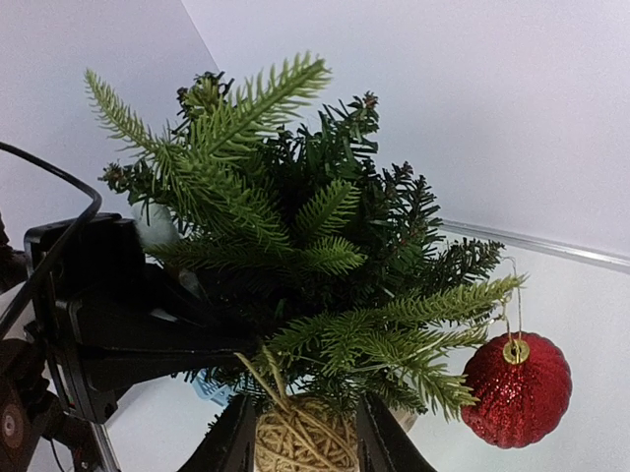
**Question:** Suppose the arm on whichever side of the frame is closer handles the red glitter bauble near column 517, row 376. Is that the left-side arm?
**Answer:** no

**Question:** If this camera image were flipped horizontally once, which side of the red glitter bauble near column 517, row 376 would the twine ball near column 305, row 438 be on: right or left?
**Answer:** right

